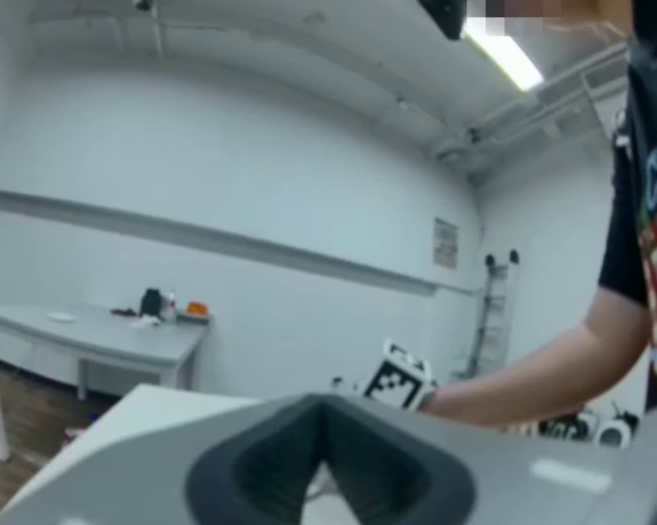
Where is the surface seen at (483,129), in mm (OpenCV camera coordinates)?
(1823, -1590, 2350)

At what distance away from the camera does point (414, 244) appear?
2.449m

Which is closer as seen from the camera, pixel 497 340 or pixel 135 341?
pixel 135 341

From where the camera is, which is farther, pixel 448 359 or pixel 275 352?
pixel 448 359

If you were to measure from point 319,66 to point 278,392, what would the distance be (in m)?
2.936

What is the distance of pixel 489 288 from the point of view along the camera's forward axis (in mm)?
2619

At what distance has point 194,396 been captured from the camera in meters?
0.466

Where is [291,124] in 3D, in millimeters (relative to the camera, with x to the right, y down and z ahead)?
(-336, -1285, 2039)

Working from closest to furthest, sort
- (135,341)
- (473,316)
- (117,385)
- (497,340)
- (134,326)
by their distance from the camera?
(135,341) < (134,326) < (117,385) < (497,340) < (473,316)

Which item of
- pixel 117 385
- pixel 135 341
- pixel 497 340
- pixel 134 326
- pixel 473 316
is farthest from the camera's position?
pixel 473 316

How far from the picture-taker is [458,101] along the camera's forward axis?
2.141 metres

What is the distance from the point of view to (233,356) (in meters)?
1.696

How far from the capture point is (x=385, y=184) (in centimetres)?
238.1

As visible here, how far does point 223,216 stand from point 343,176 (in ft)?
3.752

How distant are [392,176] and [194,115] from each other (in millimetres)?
1985

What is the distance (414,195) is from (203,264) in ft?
7.283

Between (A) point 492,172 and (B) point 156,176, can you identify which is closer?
(B) point 156,176

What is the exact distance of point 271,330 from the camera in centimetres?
184.4

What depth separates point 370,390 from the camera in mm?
236

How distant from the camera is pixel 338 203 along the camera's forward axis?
2133 millimetres

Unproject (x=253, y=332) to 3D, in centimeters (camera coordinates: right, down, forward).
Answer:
(-59.6, 55.6, 178.5)

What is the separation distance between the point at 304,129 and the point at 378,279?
1602 mm

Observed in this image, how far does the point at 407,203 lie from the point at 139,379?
2930 millimetres
